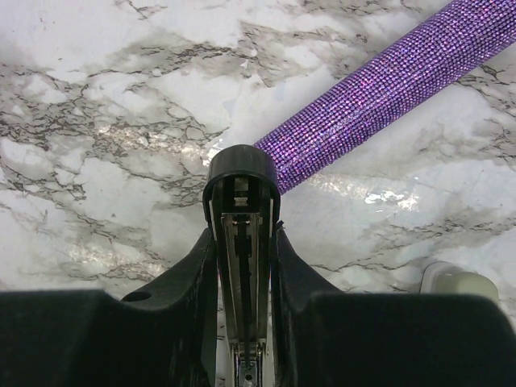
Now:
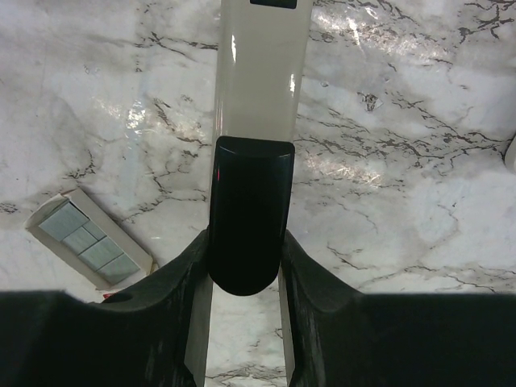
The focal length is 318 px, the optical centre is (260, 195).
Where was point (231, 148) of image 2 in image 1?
moved
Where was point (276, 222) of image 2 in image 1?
moved
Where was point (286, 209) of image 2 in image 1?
moved
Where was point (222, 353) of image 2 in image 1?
out of view
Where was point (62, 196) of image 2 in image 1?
out of view
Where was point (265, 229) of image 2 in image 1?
moved
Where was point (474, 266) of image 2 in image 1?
out of view
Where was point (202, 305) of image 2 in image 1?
on the gripper
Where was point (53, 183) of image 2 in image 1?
out of view
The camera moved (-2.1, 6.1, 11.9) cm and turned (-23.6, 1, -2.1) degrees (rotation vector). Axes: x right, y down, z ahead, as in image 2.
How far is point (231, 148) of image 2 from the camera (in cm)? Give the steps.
Same point in image 1: it moved, so can't triangulate
Estimated depth ≈ 10.6 cm
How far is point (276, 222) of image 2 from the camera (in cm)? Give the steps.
Same point in image 1: it moved, so can't triangulate
Estimated depth ≈ 11.6 cm
